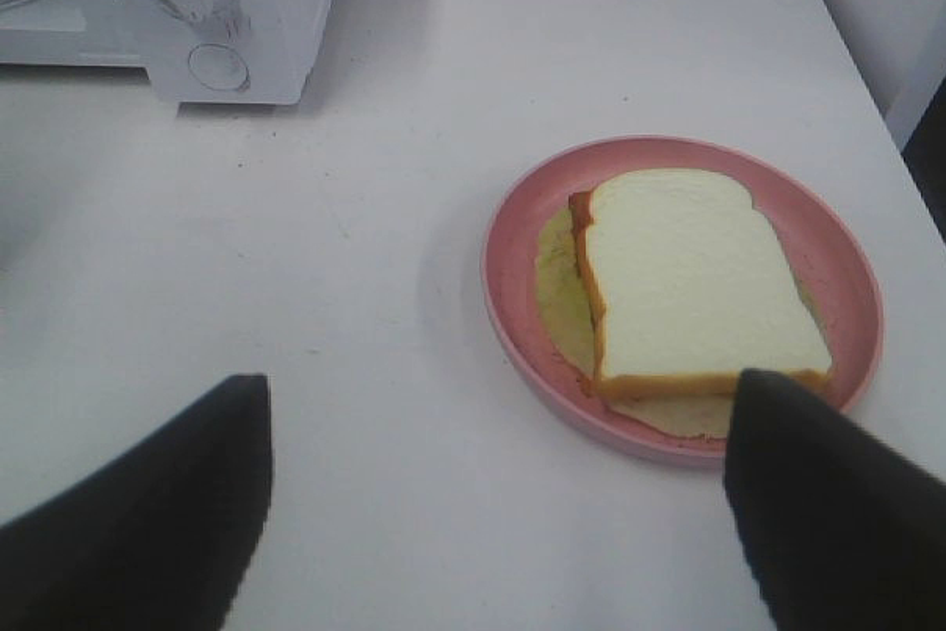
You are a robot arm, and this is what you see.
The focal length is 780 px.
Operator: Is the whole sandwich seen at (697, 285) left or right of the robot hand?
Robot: right
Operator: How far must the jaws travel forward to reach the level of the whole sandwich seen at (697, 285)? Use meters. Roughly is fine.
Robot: 0.25
